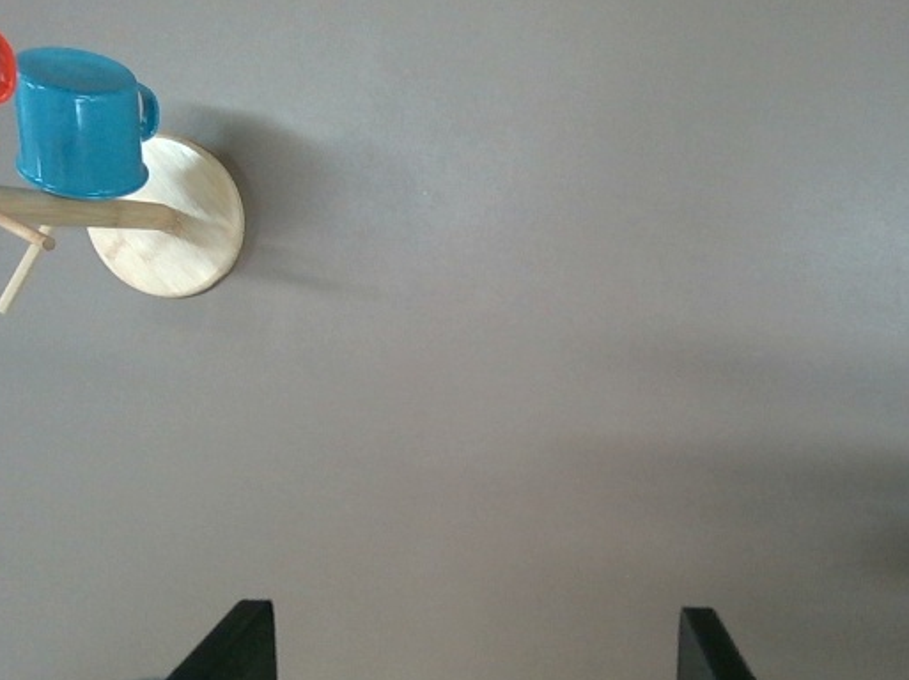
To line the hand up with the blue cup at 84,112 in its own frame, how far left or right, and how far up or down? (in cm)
left: 25.2; up: 20.4

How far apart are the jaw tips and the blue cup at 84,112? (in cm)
41.7

